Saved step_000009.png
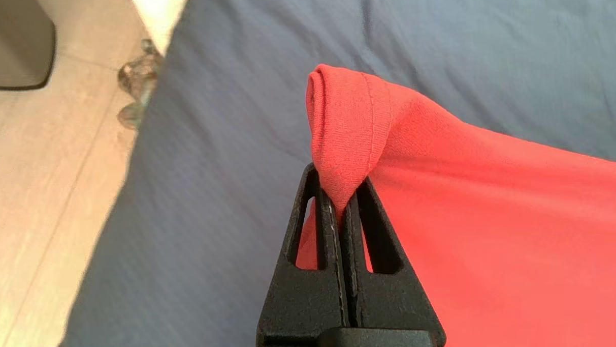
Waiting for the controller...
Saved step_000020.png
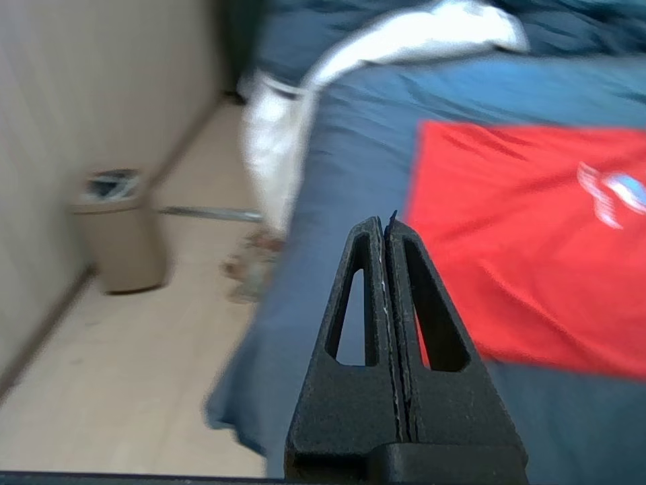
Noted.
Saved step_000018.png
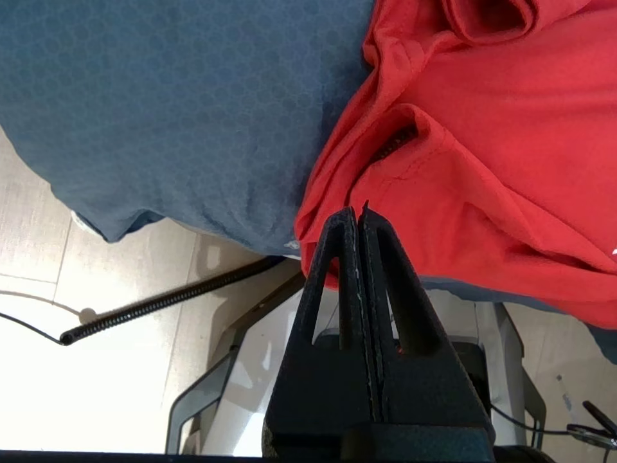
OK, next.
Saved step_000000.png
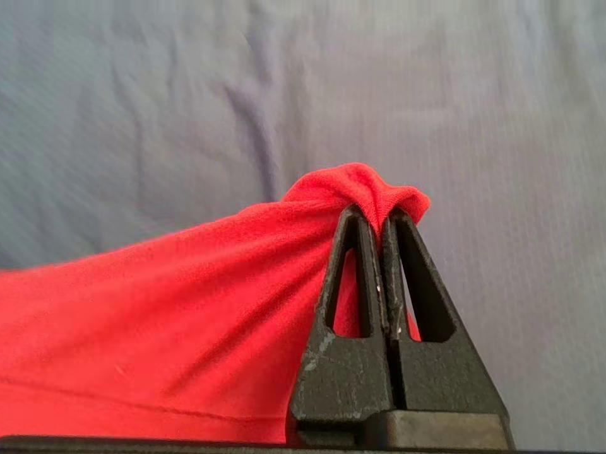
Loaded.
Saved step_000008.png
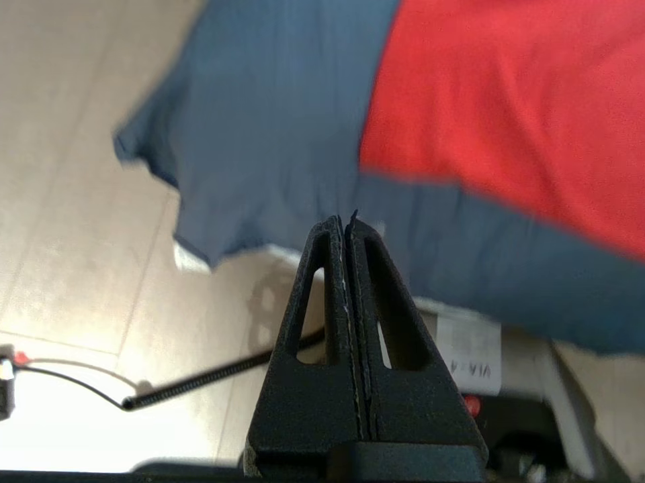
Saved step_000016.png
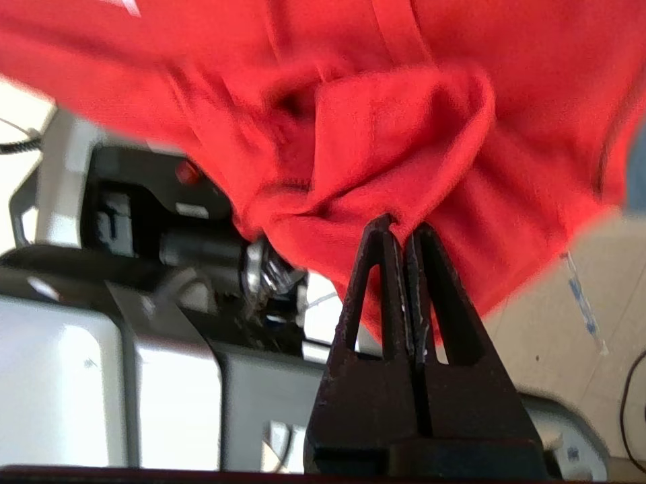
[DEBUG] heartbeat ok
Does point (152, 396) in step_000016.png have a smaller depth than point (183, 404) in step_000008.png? Yes
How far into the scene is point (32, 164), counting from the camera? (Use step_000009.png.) 728 mm
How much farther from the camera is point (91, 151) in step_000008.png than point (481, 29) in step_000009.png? 392 mm
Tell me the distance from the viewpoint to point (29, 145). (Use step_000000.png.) 333 mm
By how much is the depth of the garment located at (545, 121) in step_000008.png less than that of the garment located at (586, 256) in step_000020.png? 84 mm
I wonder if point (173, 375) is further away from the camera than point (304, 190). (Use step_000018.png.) Yes
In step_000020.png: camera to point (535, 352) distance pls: 351 mm
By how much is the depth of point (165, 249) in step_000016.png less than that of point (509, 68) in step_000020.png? 226 mm
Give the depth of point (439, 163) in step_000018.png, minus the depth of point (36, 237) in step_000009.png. -486 mm
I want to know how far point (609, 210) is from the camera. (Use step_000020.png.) 458 mm
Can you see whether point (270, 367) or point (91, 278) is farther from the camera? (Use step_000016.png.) Point (91, 278)
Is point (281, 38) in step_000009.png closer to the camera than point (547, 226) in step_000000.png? No
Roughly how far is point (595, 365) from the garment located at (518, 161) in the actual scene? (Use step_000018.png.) 1046 mm
